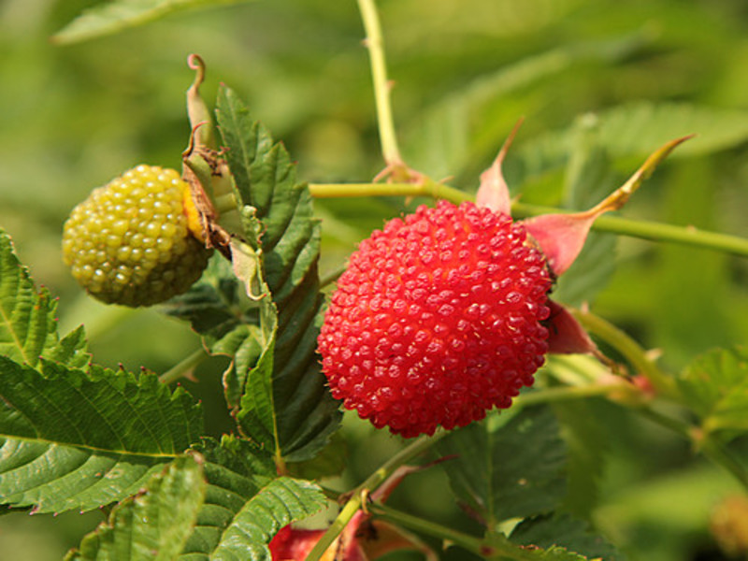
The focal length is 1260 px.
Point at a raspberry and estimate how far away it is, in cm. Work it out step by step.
Pixel: (438, 319)
Edge pixels: (346, 407), (525, 233)
Span in pixels = sqrt((525 - 346)^2 + (407 - 233)^2) = 250 px
Physical span: about 2.4 cm
Distance = focal length * physical span / span in pixels = 1260 * 2.4 / 250 = 12.1 cm
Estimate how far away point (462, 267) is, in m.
0.121
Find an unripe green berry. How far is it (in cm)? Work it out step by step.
Pixel: (136, 238)
Edge pixels: (78, 280), (192, 201)
Span in pixels = sqrt((192 - 78)^2 + (280 - 201)^2) = 139 px
Physical span: about 1.4 cm
Distance = focal length * physical span / span in pixels = 1260 * 1.4 / 139 = 12.7 cm
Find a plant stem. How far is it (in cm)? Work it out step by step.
Pixel: (389, 191)
Edge pixels: (310, 189), (471, 196)
Span in pixels = sqrt((471 - 310)^2 + (196 - 189)^2) = 161 px
Physical span: about 1.8 cm
Distance = focal length * physical span / span in pixels = 1260 * 1.8 / 161 = 14.1 cm
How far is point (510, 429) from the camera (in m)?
0.146
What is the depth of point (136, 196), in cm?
13.2
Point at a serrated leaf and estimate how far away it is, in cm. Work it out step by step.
Pixel: (290, 284)
Edge pixels: (231, 91), (301, 458)
Span in pixels = sqrt((301 - 231)^2 + (458 - 91)^2) = 374 px
Physical span: about 3.7 cm
Distance = focal length * physical span / span in pixels = 1260 * 3.7 / 374 = 12.5 cm
